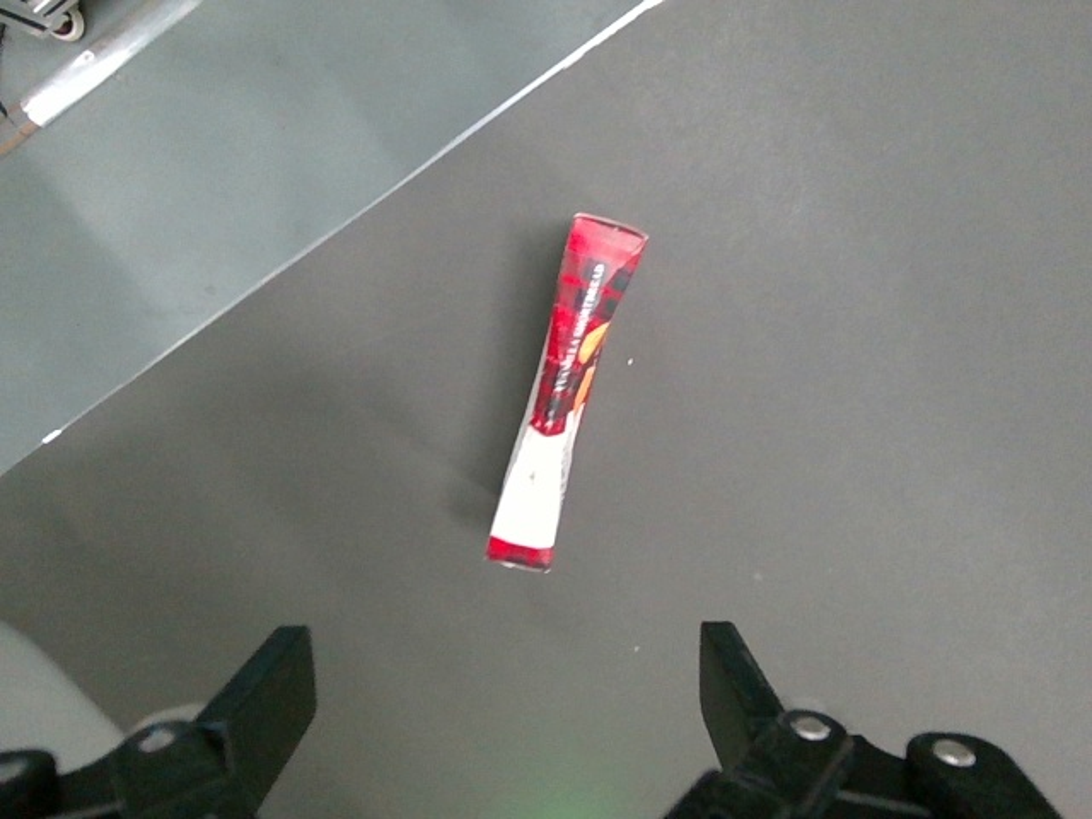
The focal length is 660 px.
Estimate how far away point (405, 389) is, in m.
0.483
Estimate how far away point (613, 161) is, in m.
0.440
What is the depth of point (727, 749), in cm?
12.7
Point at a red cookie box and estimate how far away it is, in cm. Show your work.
Location: (565, 393)
Endpoints: (510, 565), (612, 221)
Size in the image = √((612 − 510)² + (565 − 221)²) = 359 px
Real size ≈ 21.3 cm
Depth = focal length × real size / size in the image = 660 × 21.3 / 359 = 39.2 cm
